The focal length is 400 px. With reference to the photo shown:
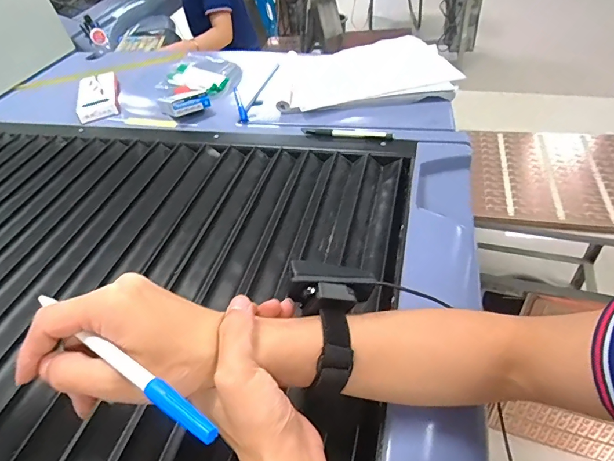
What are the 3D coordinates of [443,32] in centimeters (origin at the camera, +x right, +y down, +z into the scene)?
(82.6, -119.6, 242.1)

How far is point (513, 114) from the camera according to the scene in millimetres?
1148

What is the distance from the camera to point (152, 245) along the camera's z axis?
0.515 metres

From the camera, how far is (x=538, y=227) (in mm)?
745

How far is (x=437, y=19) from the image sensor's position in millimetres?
2411

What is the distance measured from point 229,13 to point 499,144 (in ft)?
3.644

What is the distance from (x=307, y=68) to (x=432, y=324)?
0.681 m

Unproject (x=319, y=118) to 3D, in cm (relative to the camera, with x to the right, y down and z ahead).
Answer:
(2.0, -18.6, 67.1)

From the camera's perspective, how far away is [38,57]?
956 millimetres

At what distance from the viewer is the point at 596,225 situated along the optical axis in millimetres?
714

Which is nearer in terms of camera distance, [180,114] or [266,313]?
[266,313]

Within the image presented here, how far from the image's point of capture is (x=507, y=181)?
81.7 centimetres

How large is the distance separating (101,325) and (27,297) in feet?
0.979

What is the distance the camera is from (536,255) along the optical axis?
141.5cm

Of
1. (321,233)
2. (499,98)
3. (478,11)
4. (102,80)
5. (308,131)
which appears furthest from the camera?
(478,11)

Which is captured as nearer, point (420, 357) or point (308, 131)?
point (420, 357)

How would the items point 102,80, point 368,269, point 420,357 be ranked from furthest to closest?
point 102,80
point 368,269
point 420,357

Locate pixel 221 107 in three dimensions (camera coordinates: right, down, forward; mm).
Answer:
(-159, -228, 746)

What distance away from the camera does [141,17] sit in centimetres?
162.7

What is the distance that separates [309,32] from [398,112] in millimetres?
1761

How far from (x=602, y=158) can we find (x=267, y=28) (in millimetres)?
2304

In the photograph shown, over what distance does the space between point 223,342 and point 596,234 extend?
2.419 ft

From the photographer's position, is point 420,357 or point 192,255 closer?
point 420,357
